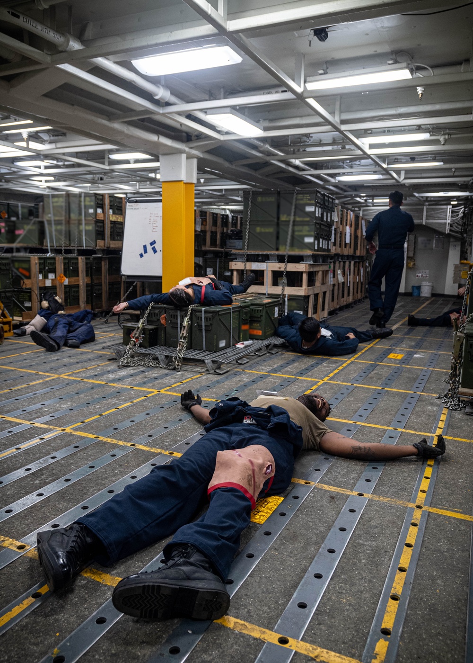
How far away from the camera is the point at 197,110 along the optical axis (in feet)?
23.8

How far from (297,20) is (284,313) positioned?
7018 millimetres

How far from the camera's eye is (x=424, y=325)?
41.4 feet

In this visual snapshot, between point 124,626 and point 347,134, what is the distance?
8.80 m

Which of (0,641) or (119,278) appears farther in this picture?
(119,278)

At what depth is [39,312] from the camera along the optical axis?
9.66m

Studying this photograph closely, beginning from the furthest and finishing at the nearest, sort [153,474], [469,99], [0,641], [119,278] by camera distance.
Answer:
1. [119,278]
2. [469,99]
3. [153,474]
4. [0,641]

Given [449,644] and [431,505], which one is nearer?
[449,644]

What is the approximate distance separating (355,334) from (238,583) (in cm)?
775

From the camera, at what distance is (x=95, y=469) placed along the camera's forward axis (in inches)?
152

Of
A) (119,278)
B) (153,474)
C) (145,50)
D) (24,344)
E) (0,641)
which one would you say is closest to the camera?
(0,641)

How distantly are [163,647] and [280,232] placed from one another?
10279mm

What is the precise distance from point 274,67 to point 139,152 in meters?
6.28

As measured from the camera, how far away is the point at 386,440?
4.68 meters

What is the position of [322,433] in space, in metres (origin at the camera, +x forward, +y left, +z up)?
(4.14, -0.75, -0.89)

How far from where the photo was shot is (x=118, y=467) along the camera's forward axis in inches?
154

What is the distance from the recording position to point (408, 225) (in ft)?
35.3

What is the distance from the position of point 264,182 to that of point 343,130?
22.5ft

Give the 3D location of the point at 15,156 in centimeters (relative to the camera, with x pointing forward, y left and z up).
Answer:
(1188, 550, 437)

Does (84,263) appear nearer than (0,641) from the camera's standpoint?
No

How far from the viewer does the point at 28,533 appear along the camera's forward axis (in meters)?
2.97

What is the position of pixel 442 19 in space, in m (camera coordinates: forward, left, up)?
(5.57, -2.41, 3.65)

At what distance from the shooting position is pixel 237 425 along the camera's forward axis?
355 centimetres
